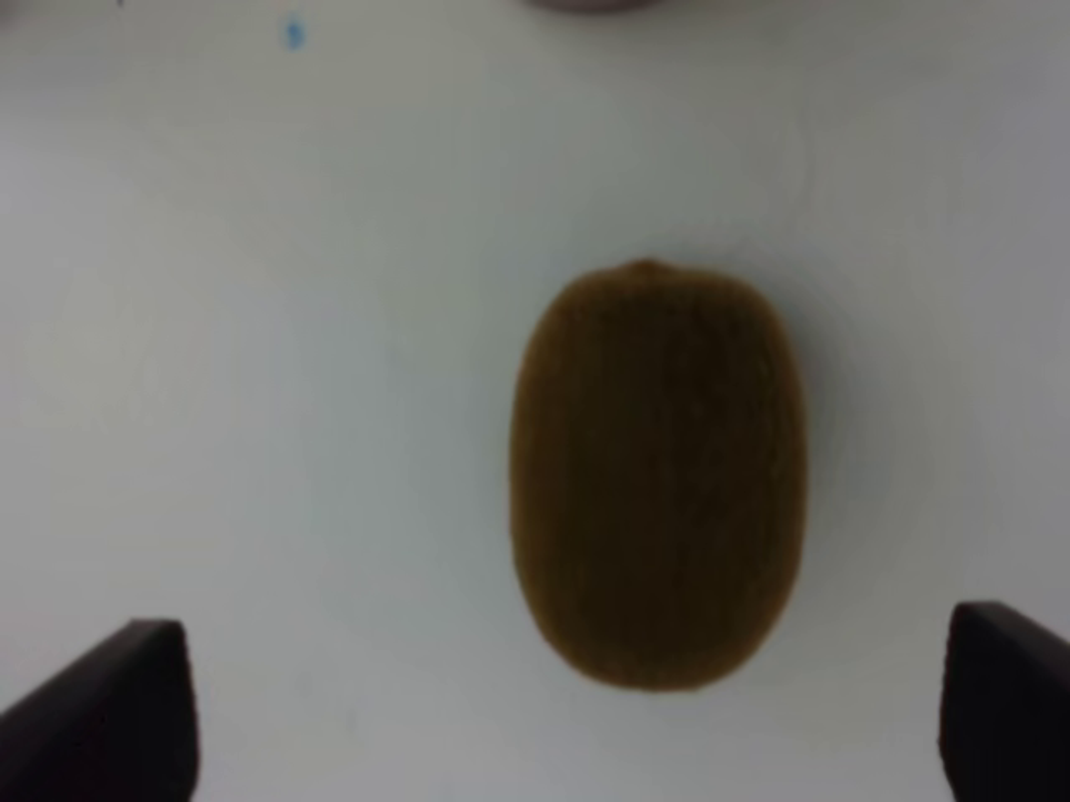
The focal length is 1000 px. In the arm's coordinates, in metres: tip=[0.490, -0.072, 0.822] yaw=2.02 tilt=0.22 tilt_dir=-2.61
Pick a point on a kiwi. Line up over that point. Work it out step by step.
Kiwi: at (659, 435)
Going straight down, the gripper lands at: (565, 527)
Offset right in the image ≈ 0.017 m
Offset up in the image ≈ 0.016 m
Image right, in the arm's axes = (cos(yaw), sin(yaw)) = (cos(2.02), sin(2.02)) = (-0.434, 0.901)
Image up, in the arm's axes = (-sin(yaw), cos(yaw)) = (-0.901, -0.434)
Move = offset right · image right + offset up · image up = 0.017 · (-0.434, 0.901) + 0.016 · (-0.901, -0.434) = (-0.022, 0.008) m
Target = tip + move = (0.490, -0.072) + (-0.022, 0.008) = (0.468, -0.064) m
Length of the move = √((-0.022)² + 0.008²) = 0.023 m
Lined up already (within 0.02 m)? 0.023 ≥ 0.02, so no
